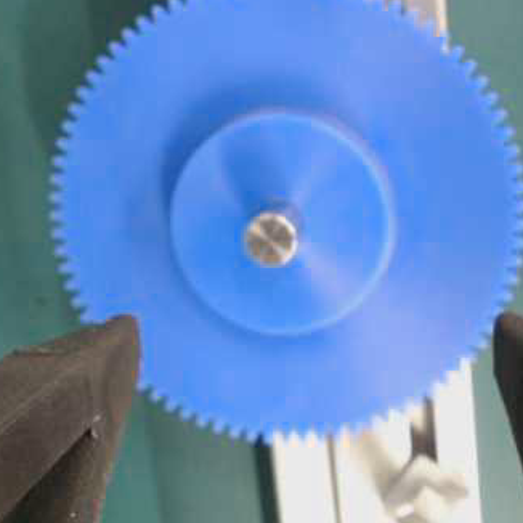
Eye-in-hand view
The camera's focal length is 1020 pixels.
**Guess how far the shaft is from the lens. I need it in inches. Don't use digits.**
nine inches

